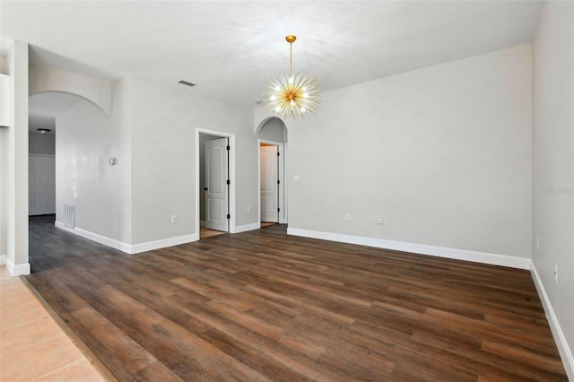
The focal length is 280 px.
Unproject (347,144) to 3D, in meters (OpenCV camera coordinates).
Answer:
(1.10, -0.84, 5.16)

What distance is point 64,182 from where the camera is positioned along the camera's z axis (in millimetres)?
6734

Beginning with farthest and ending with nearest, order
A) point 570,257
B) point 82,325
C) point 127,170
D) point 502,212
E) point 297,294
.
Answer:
point 127,170, point 502,212, point 297,294, point 82,325, point 570,257

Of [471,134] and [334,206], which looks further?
[334,206]

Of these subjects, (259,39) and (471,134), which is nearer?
(259,39)

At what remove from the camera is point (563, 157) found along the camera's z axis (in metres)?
1.88

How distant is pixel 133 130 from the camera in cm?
454

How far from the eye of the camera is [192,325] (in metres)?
2.25

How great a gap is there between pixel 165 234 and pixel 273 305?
10.2 feet

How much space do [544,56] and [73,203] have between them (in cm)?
814

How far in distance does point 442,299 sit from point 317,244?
2.55m

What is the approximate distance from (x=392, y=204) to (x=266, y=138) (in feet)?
11.9

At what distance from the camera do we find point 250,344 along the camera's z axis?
1986 mm

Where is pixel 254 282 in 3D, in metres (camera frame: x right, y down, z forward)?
(-0.37, 1.04, 3.24)

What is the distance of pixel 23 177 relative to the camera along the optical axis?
3455 mm

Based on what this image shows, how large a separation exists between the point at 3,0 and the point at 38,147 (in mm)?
9138

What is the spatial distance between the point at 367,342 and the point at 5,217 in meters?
4.80

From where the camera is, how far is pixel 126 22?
3.05 m

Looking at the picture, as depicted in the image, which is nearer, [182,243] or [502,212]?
[502,212]

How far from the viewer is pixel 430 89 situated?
14.0 ft

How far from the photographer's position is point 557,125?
209 cm

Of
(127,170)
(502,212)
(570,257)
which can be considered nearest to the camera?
(570,257)

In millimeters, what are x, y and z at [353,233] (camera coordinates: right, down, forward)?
(1209, 771, 5125)
